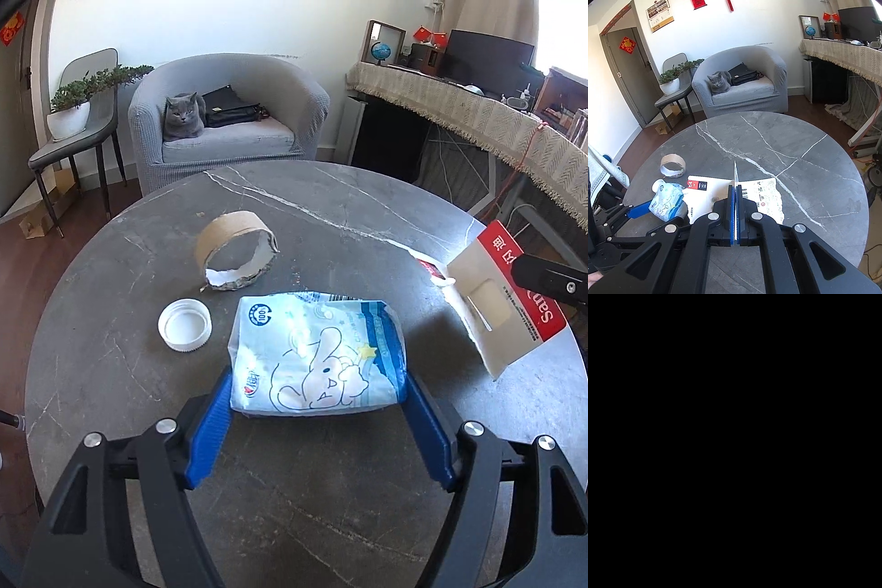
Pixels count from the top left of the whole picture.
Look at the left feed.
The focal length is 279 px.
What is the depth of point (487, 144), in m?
0.67
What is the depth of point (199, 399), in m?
0.09
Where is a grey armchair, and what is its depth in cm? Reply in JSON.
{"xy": [234, 141], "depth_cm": 80.5}
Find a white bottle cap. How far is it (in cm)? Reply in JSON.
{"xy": [185, 325], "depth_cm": 14.5}
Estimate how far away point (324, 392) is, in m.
0.10
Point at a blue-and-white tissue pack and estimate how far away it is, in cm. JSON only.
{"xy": [316, 353], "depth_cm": 11.4}
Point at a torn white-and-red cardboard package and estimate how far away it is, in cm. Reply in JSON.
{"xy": [502, 303], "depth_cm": 13.5}
